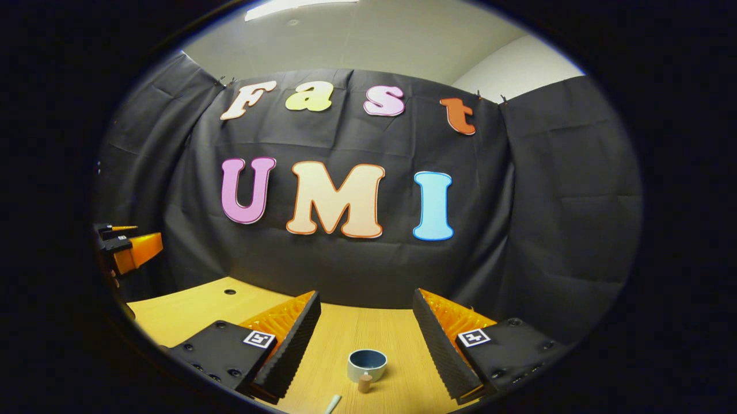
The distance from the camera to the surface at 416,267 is 65.8 centimeters.
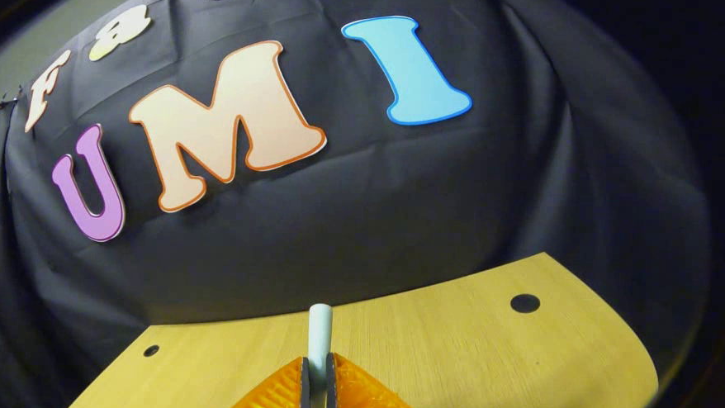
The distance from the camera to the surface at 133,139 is 38.6 centimeters.
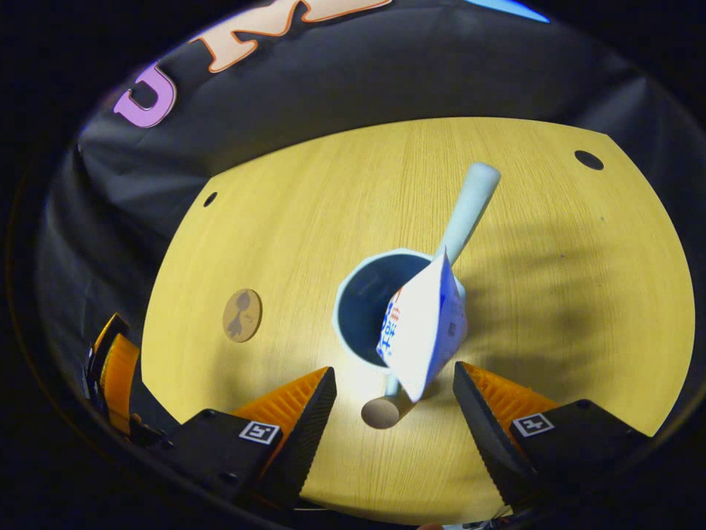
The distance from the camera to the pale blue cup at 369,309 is 16.6 centimeters.
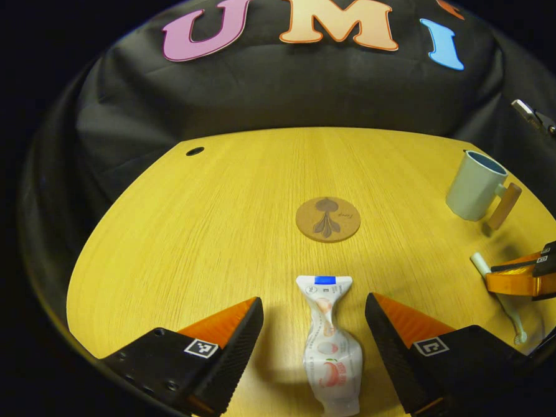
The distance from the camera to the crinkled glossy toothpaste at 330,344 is 11.1 centimeters.
